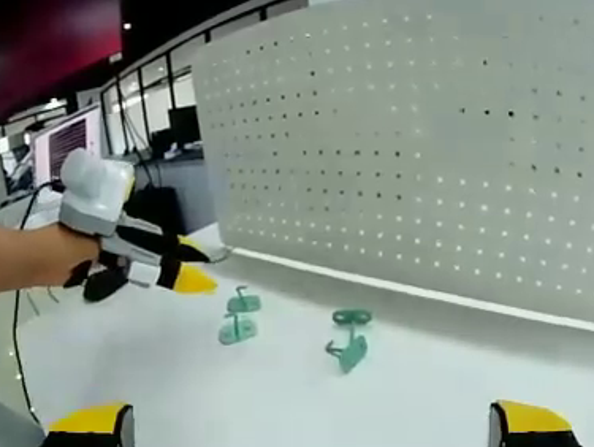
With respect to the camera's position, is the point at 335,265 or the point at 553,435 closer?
the point at 553,435

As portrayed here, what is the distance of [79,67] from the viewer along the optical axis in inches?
22.22

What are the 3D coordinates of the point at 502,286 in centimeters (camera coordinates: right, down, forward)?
(23.9, 6.9, 33.1)

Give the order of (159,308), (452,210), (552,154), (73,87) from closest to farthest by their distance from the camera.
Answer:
(552,154), (452,210), (159,308), (73,87)

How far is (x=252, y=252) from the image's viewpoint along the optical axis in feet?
1.938

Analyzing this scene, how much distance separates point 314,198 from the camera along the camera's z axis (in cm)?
45.8

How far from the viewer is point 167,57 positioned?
4.494 metres

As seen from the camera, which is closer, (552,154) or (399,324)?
(552,154)

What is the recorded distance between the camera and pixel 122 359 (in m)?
0.346

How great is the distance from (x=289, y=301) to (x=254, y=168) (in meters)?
0.208

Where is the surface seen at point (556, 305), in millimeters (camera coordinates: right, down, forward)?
(299, 87, 292)

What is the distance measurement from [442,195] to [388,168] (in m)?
0.070

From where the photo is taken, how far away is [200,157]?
2.431 meters

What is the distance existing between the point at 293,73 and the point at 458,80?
0.208 meters

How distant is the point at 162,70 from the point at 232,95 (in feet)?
16.881

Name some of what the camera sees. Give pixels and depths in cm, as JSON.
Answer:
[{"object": "green hook", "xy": [236, 322], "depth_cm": 37.8}, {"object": "pegboard", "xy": [464, 146], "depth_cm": 31.3}]

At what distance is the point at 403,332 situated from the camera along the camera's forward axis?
342 millimetres

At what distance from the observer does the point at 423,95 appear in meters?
0.321
